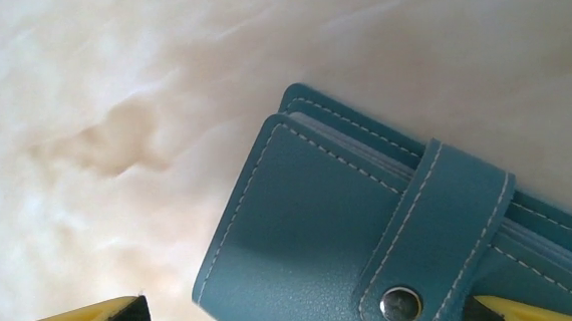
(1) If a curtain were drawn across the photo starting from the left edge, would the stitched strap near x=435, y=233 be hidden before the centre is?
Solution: No.
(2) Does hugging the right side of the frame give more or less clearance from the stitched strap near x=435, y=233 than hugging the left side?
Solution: Less.
